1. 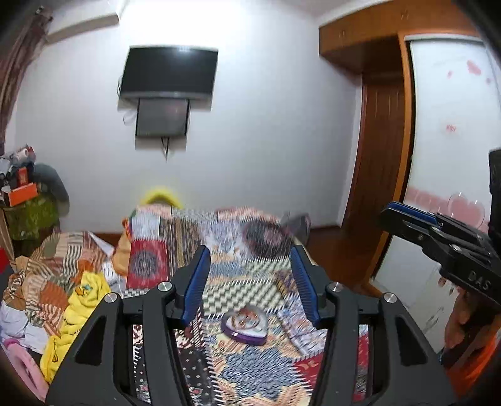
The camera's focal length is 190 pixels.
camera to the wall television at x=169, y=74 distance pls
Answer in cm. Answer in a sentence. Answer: The wall television at x=169, y=74 has a depth from the camera of 110 centimetres.
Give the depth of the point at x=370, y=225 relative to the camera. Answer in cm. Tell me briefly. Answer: The point at x=370, y=225 is at a depth of 182 centimetres.
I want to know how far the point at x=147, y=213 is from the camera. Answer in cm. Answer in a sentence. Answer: The range from the camera to the point at x=147, y=213 is 74 centimetres.
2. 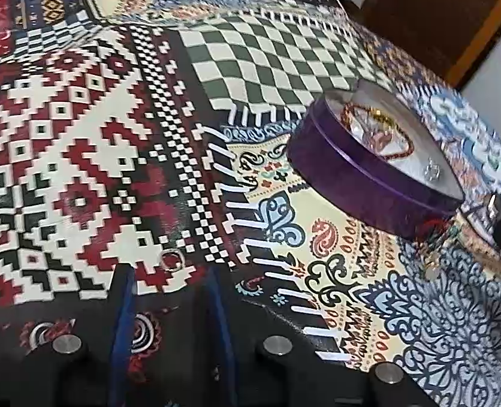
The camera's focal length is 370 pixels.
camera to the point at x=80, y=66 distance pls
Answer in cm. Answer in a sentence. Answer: The z-distance from the camera to the point at x=80, y=66 is 16 centimetres.
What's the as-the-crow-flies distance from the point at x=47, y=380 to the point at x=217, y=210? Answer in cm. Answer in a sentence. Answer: The point at x=47, y=380 and the point at x=217, y=210 are 11 centimetres apart.
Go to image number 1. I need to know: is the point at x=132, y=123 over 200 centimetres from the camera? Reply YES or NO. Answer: NO.
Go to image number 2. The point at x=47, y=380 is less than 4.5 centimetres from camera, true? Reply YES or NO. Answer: NO.
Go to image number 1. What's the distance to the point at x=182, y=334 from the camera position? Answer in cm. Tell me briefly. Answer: The point at x=182, y=334 sits 31 centimetres from the camera.
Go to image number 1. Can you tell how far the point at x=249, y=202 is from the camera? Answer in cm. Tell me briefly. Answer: The scene depth at the point at x=249, y=202 is 177 centimetres.
